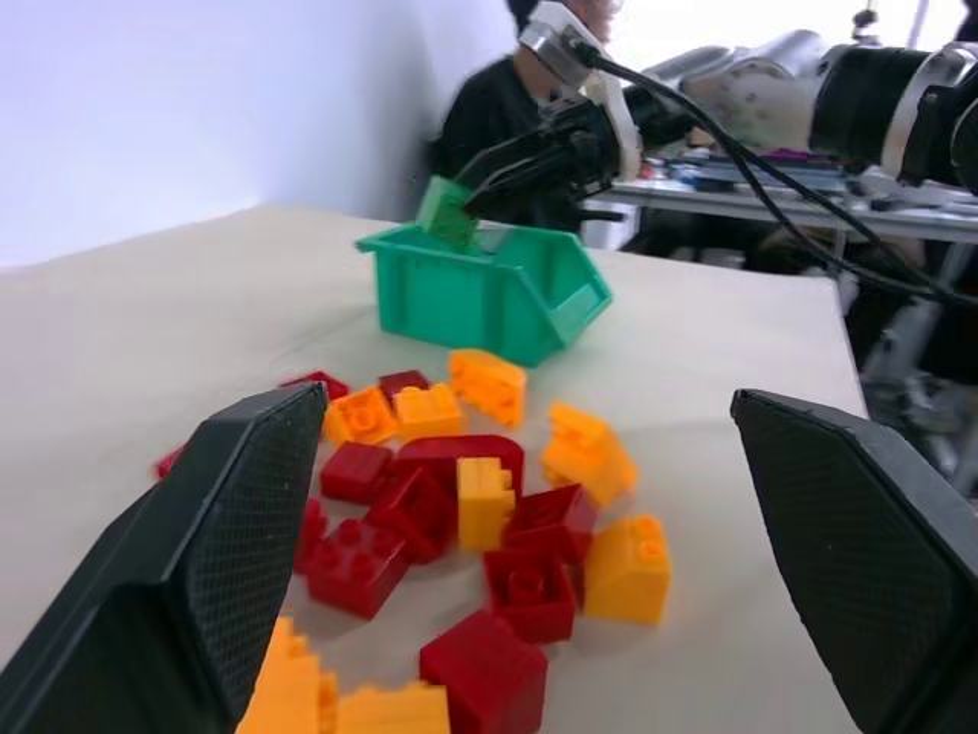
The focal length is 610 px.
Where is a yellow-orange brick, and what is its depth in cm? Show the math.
Pixel: (627, 566)
Edges: (627, 519), (627, 620)
Size in pixels = 620 - 519 = 101 px
Real size ~ 3.8 cm
Depth = focal length * real size / size in pixels = 610 * 3.8 / 101 = 23.0 cm
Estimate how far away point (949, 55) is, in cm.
28.6
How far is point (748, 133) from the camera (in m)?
0.35
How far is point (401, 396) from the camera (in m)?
0.34
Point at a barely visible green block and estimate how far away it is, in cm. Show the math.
Pixel: (443, 217)
Edges: (423, 200), (475, 226)
Size in pixels = sqrt((475 - 423)**2 + (226 - 200)**2) = 58 px
Real size ~ 3.9 cm
Depth = focal length * real size / size in pixels = 610 * 3.9 / 58 = 41.0 cm
